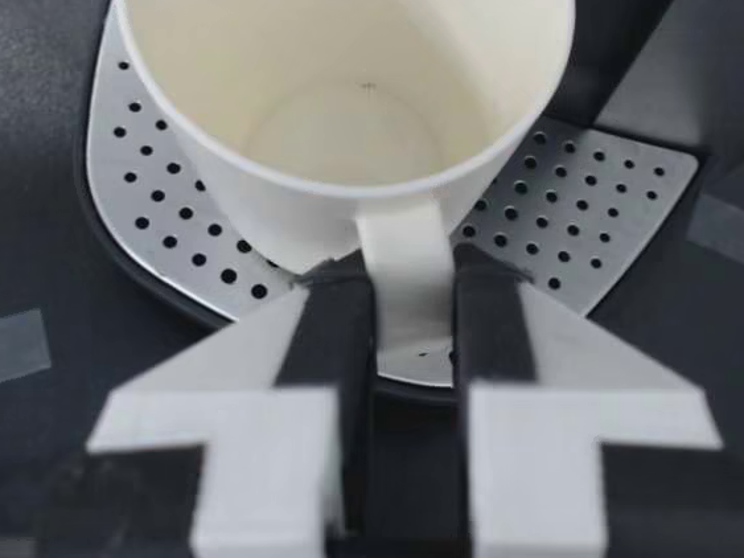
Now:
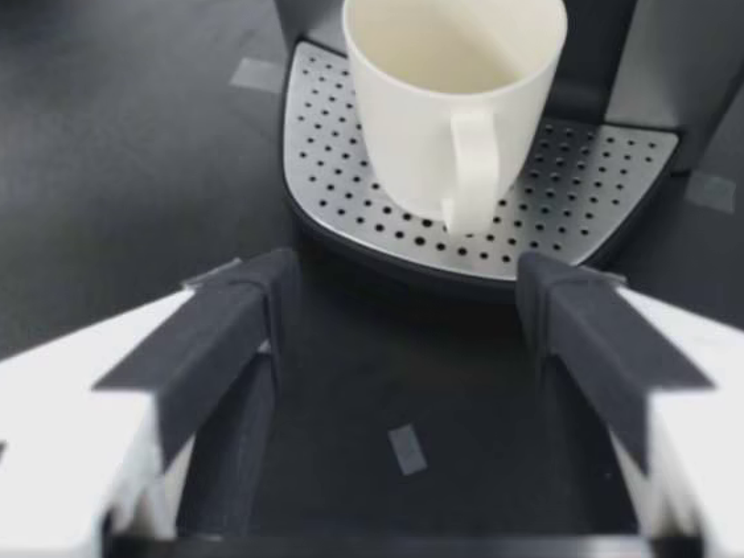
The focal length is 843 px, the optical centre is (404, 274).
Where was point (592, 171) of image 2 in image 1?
[567, 206]
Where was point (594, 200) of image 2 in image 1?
[563, 257]
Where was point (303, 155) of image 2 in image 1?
[118, 130]
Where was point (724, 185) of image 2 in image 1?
[742, 220]
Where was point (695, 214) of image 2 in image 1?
[698, 263]
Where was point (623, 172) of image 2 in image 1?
[612, 213]
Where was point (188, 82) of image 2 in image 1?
out of view
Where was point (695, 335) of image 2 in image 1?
on the gripper
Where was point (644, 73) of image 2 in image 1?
[672, 72]
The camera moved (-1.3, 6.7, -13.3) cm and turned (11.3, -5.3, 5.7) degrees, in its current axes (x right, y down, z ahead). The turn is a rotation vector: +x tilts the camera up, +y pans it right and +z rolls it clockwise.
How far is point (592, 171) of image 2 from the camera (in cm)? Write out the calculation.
In image 1: (567, 206)
Lens distortion: small
Corrected for the turn = (567, 206) rotated by (-11.3, 5.3, -5.7) degrees = (651, 353)
Shift in y = 353 − 171 = 182 px
Pixels from centre = 353 − 274 = 79 px
Depth = (focal length × move down − pixels from centre × move ahead) ÷ shift = (843 × 6.7 − 79 × (-13.3)) ÷ 182 = (5648.1 − (-1050.7)) ÷ 182 = 6698.8 ÷ 182 = 36.8 cm
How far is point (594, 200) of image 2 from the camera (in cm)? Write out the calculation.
In image 1: (563, 257)
Lens distortion: small
Corrected for the turn = (563, 257) rotated by (-11.3, 5.3, -5.7) degrees = (654, 406)
Shift in y = 406 − 200 = 206 px
Pixels from centre = 406 − 274 = 132 px
Depth = (focal length × move down − pixels from centre × move ahead) ÷ shift = (843 × 6.7 − 132 × (-13.3)) ÷ 206 = (5648.1 − (-1755.6)) ÷ 206 = 7403.7 ÷ 206 = 35.9 cm
